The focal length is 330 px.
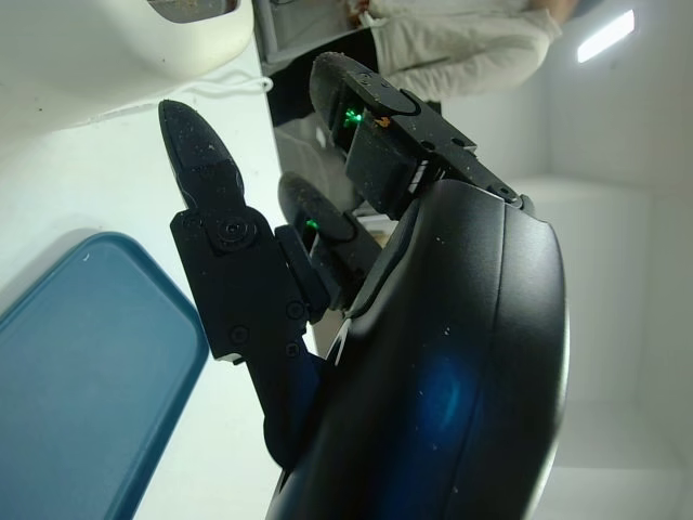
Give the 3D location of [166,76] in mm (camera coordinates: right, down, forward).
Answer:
(-62, -65, 119)

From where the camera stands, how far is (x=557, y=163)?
355.8 cm

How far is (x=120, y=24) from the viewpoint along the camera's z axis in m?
0.097

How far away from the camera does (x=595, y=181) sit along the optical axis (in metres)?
3.234

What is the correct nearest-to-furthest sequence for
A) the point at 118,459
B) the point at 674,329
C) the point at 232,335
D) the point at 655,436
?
the point at 232,335 < the point at 118,459 < the point at 674,329 < the point at 655,436

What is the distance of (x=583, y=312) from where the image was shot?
3.371 m

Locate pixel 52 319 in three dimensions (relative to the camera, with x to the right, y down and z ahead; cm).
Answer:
(-17.9, 4.1, 20.4)

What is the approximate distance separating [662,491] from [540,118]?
3.945m

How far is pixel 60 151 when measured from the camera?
0.716 feet

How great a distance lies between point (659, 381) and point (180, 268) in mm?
4565

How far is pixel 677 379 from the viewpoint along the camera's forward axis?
293.1 cm

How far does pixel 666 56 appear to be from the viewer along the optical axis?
7.761 feet

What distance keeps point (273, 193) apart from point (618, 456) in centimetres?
457.6

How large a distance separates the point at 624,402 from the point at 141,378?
502.2 centimetres

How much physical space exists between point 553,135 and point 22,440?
4.404 metres

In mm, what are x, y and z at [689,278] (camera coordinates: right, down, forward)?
(2984, 206, 2643)

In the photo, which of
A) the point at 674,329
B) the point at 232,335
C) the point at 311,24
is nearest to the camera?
the point at 232,335

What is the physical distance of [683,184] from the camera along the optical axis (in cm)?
251.1

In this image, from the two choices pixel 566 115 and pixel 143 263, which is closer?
pixel 143 263

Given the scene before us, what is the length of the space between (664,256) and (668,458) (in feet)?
6.726

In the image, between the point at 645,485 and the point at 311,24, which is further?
the point at 645,485

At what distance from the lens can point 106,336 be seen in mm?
238

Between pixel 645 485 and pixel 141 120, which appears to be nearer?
pixel 141 120
